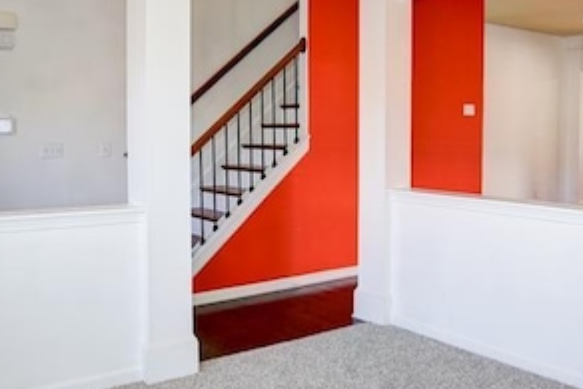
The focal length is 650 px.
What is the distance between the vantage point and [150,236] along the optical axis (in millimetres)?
3443

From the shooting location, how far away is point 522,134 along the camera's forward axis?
867 cm

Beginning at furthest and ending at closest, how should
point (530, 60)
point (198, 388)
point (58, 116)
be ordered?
point (530, 60) → point (58, 116) → point (198, 388)

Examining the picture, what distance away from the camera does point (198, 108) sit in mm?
5515

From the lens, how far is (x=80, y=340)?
3.35 metres

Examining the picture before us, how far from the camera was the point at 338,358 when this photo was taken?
12.3 feet

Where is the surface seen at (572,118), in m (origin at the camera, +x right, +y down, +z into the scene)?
(3.99, -1.09, 9.08)

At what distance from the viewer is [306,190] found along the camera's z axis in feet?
17.7

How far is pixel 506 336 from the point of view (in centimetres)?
370

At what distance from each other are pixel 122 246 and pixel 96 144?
2.17 meters

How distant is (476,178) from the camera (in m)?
6.11

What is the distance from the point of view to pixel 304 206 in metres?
5.40

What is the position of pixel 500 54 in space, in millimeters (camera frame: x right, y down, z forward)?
(2712, -1822, 8287)

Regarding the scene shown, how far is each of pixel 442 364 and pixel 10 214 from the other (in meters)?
2.38

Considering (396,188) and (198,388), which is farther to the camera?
(396,188)

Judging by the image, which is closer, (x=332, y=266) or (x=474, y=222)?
(x=474, y=222)

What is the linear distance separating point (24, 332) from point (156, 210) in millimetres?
840

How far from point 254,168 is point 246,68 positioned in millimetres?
936

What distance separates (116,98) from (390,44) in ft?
7.83

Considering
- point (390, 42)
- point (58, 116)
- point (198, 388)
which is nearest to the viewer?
point (198, 388)

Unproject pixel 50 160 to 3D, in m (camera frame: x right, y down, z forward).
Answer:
(-1.88, -0.28, 5.19)

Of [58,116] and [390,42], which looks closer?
[390,42]

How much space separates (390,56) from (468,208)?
1149mm
